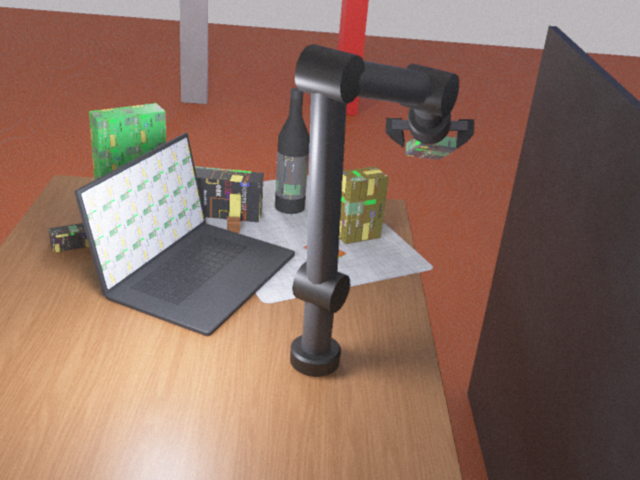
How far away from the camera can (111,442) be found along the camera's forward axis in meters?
1.14

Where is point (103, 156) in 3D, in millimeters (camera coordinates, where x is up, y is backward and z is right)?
(189, -1706, -489)

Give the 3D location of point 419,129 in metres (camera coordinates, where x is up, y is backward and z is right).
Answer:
(0.192, -1.309, 0.173)

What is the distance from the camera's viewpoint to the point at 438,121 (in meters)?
1.28

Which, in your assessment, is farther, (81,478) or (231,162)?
(231,162)

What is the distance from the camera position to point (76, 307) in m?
1.44

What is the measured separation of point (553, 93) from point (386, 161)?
6.982 feet

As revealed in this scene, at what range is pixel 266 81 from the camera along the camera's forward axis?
4.77 meters

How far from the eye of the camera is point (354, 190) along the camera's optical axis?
65.39 inches

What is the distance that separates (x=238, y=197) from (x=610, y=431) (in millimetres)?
935

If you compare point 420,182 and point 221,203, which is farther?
point 420,182

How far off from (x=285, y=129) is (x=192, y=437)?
2.685ft

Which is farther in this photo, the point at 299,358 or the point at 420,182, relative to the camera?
the point at 420,182

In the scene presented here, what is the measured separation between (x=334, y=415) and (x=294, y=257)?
50.0 cm

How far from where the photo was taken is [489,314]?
2.09m

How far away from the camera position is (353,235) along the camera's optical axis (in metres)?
1.72

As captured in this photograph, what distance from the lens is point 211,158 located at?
366.5 centimetres
